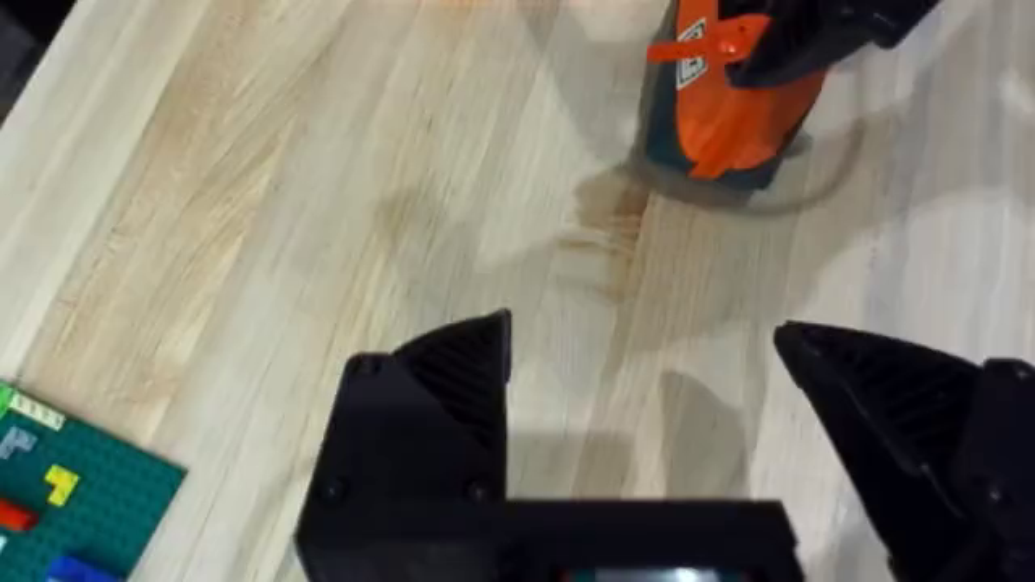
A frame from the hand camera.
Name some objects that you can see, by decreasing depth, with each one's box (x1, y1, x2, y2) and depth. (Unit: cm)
- yellow toy brick: [45, 464, 79, 508], 31.4 cm
- lime green toy brick: [0, 383, 184, 582], 31.2 cm

